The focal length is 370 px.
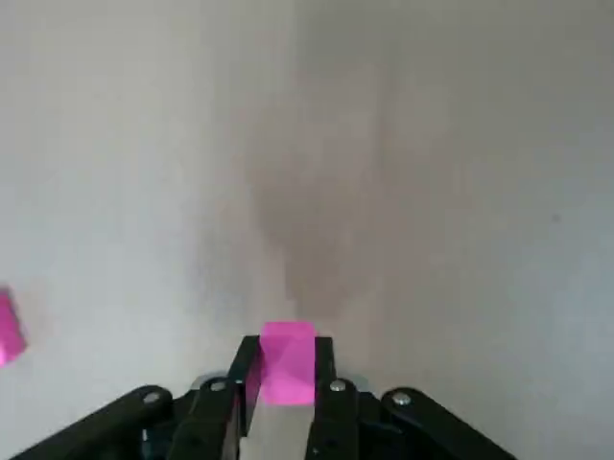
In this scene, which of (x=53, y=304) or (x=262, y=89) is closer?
(x=262, y=89)

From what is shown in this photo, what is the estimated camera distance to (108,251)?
19.5 cm

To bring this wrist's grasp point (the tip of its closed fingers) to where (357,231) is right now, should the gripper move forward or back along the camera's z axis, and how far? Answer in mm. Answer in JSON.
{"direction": "forward", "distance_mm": 33}

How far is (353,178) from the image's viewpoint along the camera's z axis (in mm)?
183

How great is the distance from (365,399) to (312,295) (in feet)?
0.30

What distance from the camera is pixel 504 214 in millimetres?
184

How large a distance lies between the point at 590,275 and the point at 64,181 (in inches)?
10.76

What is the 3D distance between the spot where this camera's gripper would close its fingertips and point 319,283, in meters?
0.05

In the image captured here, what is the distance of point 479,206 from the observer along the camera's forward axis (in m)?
0.18

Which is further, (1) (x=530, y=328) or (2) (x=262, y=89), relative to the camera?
(1) (x=530, y=328)

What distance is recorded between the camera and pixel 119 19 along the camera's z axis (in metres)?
0.17

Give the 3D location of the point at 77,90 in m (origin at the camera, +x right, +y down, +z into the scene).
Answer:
(-0.111, -0.070, 0.177)

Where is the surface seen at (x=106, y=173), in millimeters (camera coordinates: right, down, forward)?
(-102, -31, 186)

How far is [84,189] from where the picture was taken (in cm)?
18.8

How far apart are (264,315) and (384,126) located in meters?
0.12

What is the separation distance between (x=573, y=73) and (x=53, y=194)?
25.8 centimetres

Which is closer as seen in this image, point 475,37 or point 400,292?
point 475,37

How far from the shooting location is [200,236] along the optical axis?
0.629 ft

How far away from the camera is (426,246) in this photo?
0.19 metres

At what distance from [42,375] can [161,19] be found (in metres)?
0.20

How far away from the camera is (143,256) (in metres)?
0.20

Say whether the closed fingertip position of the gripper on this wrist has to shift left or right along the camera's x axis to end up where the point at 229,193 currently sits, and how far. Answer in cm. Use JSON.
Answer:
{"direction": "left", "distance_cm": 3.1}

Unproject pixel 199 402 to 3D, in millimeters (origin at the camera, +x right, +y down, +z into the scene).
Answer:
(-30, 45, 100)

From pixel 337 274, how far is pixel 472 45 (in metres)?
0.12

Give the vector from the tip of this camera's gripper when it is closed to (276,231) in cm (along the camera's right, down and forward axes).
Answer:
(-0.8, -5.3, 3.4)
